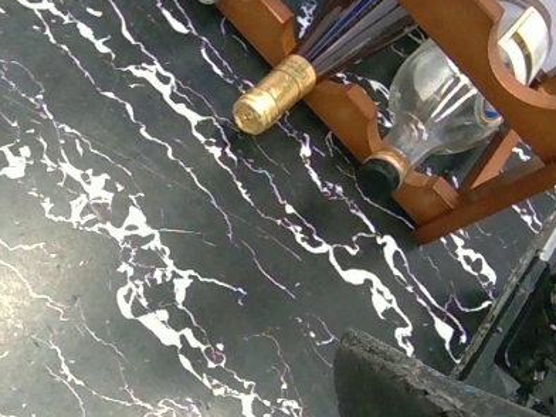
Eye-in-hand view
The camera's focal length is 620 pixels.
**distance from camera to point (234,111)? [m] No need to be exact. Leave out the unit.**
0.43

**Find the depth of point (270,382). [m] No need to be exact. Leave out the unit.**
0.40

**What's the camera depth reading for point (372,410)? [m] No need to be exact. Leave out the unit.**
0.12

